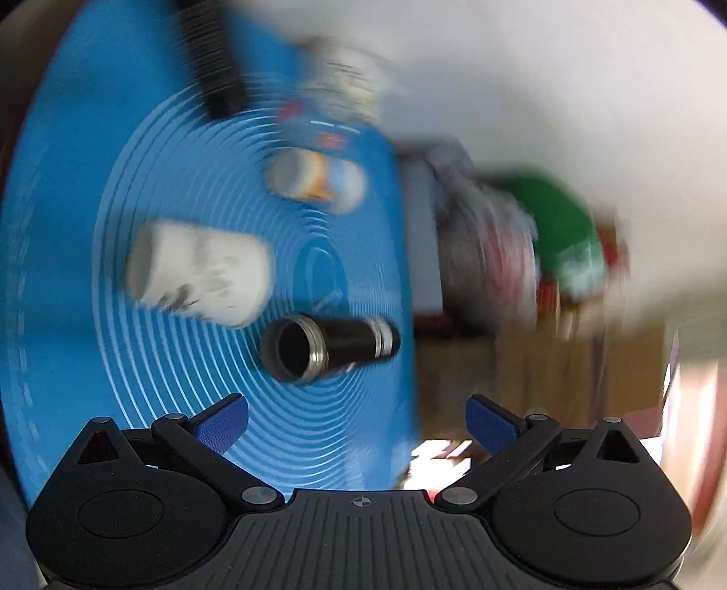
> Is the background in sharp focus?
No, the background is quite blurry.
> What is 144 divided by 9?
16
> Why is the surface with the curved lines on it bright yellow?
It isn't yellow; the surface with the curved lines is blue.
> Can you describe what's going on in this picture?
A black two-fingered gripper reaches in from the bottom of a tilted view. Beyond it, a white cup-like item with a dark design, a dark cylindrical item and some other objects rest on a blue surface with pale curved lines. A blurred, cluttered area and a pale wall fill the right side.
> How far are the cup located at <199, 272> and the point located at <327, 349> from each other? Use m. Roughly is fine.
They're about 0.15 metres apart.
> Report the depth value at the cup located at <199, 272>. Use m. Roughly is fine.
Looks like 0.18 metres.
